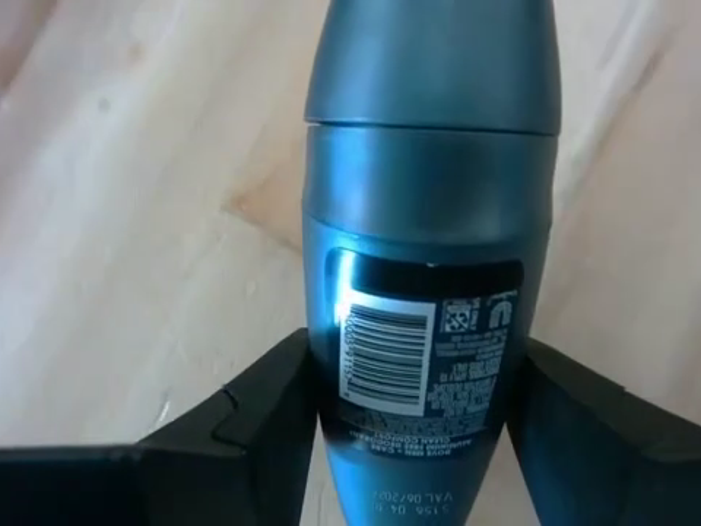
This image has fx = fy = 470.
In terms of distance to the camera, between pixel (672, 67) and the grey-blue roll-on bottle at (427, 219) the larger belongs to pixel (672, 67).
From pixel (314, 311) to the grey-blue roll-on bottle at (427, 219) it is 0.03 m.
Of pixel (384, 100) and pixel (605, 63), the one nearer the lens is pixel (384, 100).
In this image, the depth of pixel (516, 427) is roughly 0.09 m.
